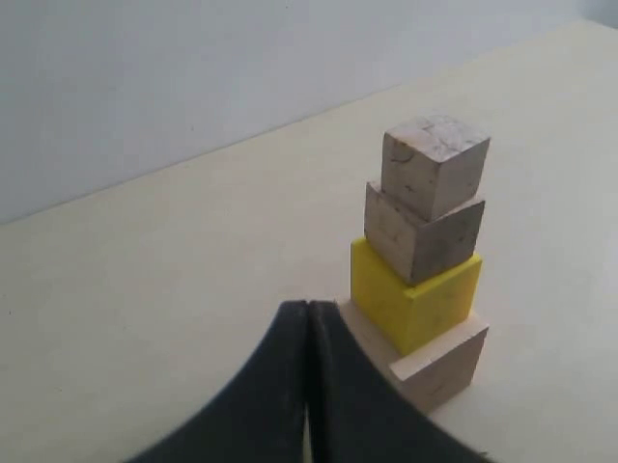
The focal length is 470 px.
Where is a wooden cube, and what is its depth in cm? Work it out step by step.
Pixel: (435, 154)
Edge pixels: (417, 213), (442, 116)
Size in pixels = sqrt((442 - 417)^2 + (213 - 116)^2) = 100 px
Real size: about 5.6 cm
Depth = focal length * real size / size in pixels = 470 * 5.6 / 100 = 26.3 cm
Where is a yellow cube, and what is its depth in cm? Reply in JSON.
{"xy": [410, 313], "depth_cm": 29.5}
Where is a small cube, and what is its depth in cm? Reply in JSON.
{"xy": [436, 371], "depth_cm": 33.4}
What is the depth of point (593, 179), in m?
0.581
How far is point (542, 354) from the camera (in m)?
0.410
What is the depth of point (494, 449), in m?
0.354
